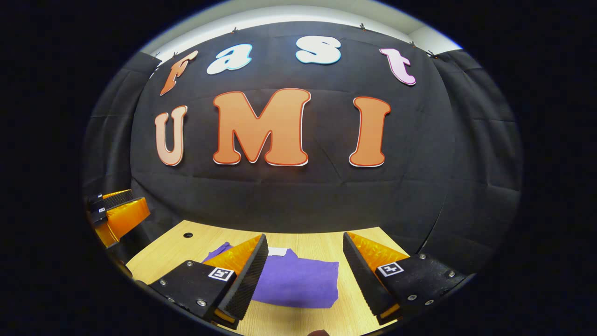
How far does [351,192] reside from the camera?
22.68 inches

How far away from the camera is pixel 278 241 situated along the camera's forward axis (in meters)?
0.59

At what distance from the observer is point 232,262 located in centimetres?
8.6

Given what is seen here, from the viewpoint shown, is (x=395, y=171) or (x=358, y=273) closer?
(x=358, y=273)

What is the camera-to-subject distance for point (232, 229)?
64.8 centimetres

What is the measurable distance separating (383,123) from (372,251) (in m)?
0.53

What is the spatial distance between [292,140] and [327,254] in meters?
0.50

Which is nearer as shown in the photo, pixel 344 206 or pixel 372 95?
pixel 372 95

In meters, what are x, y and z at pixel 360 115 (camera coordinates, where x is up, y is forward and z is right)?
(0.224, 0.458, 0.215)

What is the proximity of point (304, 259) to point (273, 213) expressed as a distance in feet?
0.83

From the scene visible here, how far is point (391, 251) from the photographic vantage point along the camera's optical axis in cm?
8.6

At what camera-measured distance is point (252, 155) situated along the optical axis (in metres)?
0.50

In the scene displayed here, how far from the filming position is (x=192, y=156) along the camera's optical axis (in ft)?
1.60

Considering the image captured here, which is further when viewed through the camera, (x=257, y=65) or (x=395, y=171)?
(x=395, y=171)

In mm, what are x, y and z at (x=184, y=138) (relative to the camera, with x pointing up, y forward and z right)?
(155, 460, -460)

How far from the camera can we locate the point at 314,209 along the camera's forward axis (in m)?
0.61

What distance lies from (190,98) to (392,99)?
803mm

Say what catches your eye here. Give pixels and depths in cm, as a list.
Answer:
- black cloth wall [298, 196]: 57.5 cm
